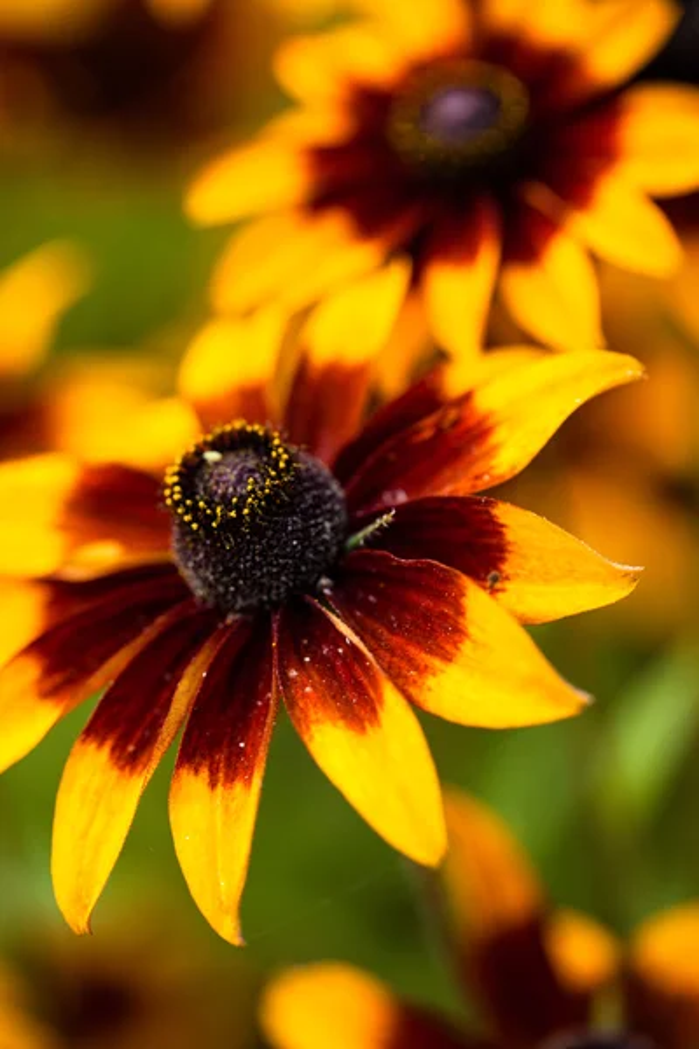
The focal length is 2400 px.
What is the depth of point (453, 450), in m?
0.245
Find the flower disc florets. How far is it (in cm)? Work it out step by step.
Location: (252, 518)
Endpoints: (210, 434), (290, 593)
Apparent size = √((290 - 210)² + (593 - 434)²) = 178 px
Real size ≈ 1.8 cm
Depth = focal length × real size / apparent size = 2400 × 1.8 / 178 = 24.3 cm
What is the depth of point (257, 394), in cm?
26.7
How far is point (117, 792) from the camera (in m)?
0.228
